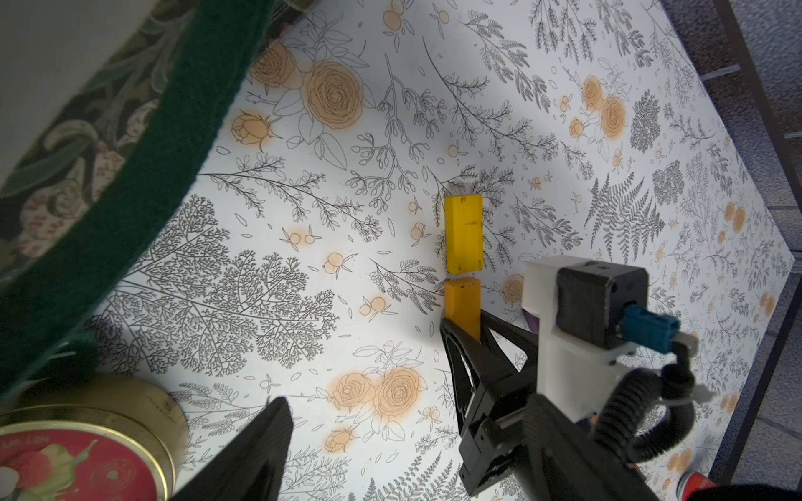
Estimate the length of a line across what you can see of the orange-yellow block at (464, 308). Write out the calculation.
Physical span ≈ 3.1 cm
Edges: (444, 308), (481, 309)
Span in pixels = sqrt((481 - 444)^2 + (309 - 308)^2) = 37 px
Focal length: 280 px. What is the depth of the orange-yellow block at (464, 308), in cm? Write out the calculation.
Depth = focal length * physical span / span in pixels = 280 * 3.1 / 37 = 23.5 cm
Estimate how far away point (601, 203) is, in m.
0.31
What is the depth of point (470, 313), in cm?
23.6
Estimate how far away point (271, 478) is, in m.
0.08
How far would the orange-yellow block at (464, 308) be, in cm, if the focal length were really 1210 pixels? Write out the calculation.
Depth = focal length * physical span / span in pixels = 1210 * 3.1 / 37 = 101.4 cm
